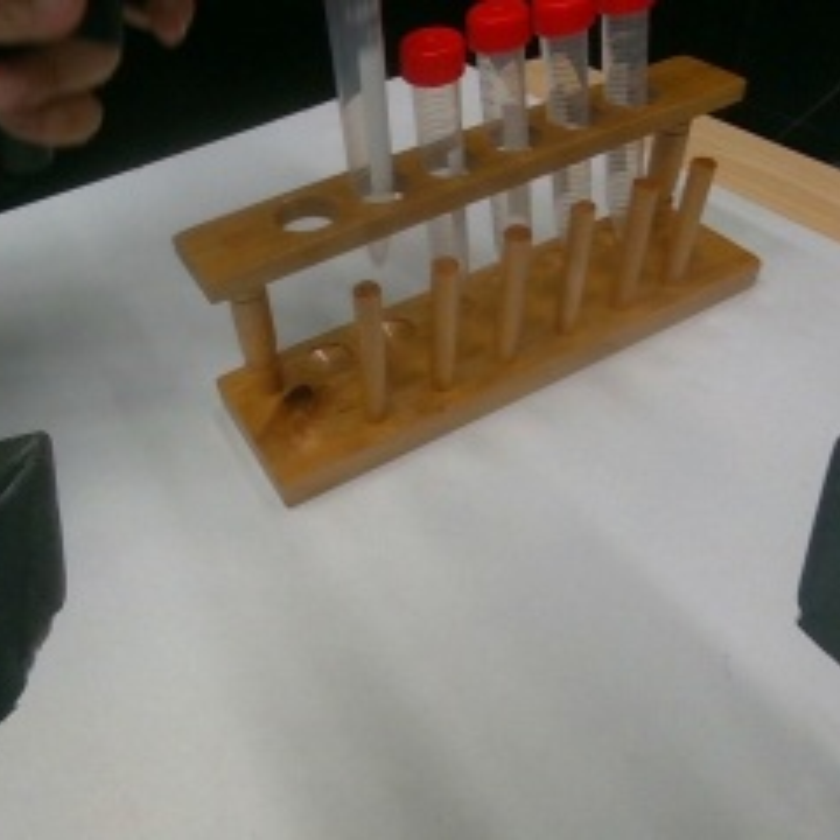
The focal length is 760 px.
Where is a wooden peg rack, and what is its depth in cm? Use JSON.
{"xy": [344, 397], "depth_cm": 30.1}
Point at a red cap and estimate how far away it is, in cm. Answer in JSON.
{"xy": [432, 47], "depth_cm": 24.3}
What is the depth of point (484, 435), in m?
0.300
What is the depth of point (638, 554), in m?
0.257
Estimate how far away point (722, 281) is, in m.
0.333
